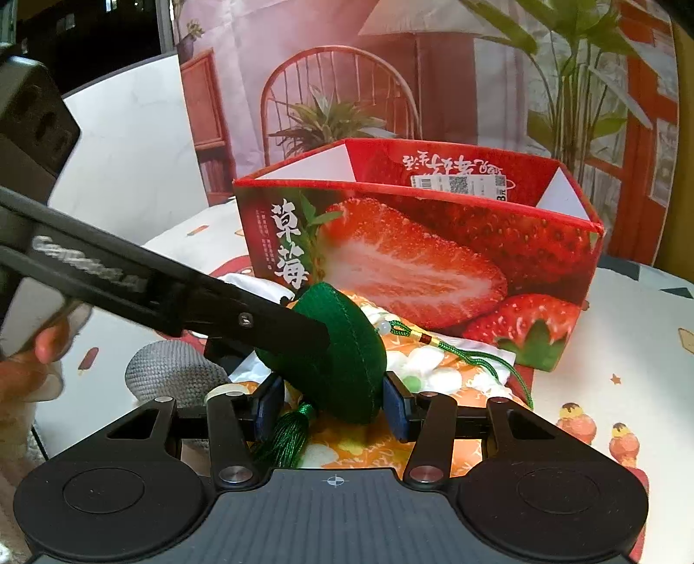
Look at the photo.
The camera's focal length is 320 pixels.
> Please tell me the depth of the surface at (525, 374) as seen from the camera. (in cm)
22.0cm
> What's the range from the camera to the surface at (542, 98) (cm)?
36.7cm
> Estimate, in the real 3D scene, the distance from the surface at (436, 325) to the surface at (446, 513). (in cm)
21.4cm
